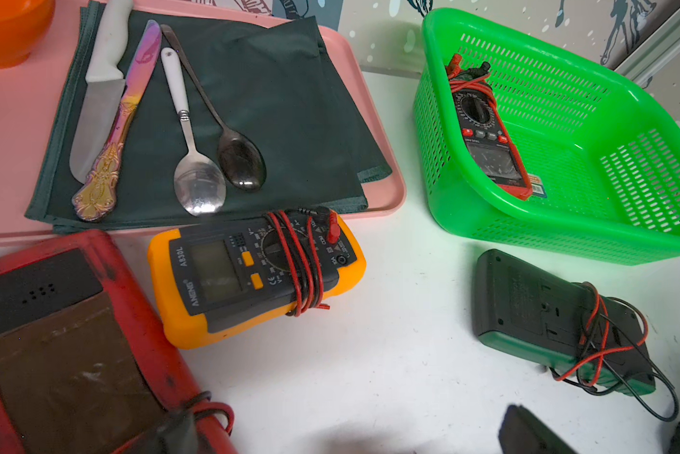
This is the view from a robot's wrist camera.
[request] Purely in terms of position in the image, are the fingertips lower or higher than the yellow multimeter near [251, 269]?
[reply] lower
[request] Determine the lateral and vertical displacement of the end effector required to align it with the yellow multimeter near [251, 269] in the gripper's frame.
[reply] left 0.063 m; down 0.024 m
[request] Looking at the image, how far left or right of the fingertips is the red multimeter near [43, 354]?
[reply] left 0.152 m
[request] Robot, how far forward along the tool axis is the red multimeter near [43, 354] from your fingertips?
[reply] around 0.056 m
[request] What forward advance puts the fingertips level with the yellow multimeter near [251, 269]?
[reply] around 0.116 m
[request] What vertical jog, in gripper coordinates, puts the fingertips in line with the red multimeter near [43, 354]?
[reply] down 0.033 m
